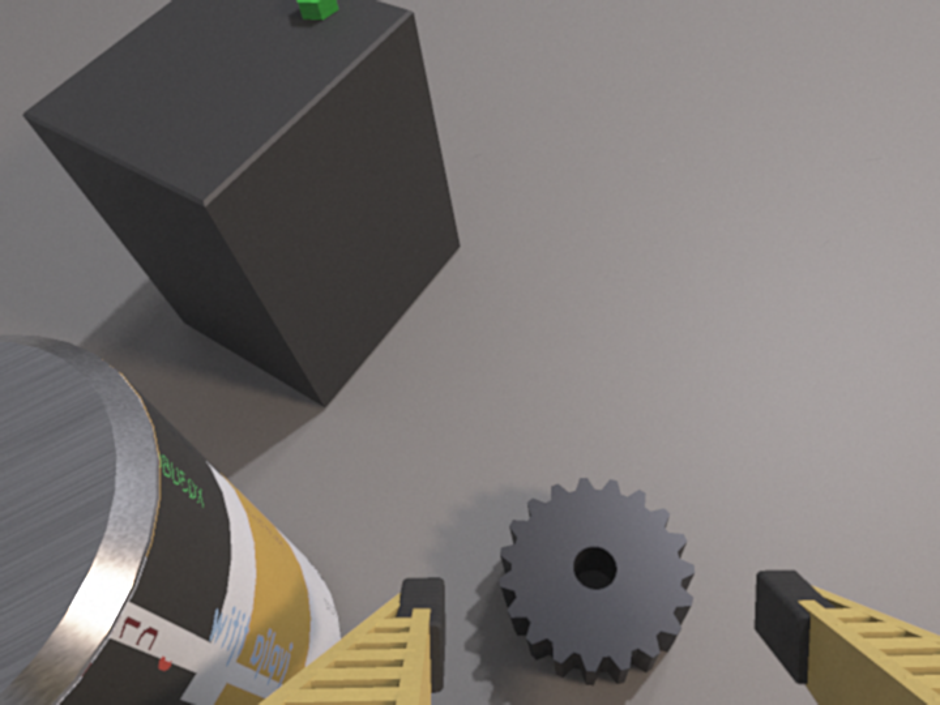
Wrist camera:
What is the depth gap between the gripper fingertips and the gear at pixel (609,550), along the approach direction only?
I'd say 1.5 inches.
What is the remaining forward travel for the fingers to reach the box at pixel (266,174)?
Around 1.6 inches to go.
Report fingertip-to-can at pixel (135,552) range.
3.4 inches, roughly.
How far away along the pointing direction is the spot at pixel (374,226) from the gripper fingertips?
3.3 inches ahead.
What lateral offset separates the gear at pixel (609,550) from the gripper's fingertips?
0.4 inches to the right to line up with the gear at pixel (609,550).
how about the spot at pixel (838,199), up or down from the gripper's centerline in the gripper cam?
Up from the camera's view.
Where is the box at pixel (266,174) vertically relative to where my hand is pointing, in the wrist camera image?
Estimate: 3.4 inches up.
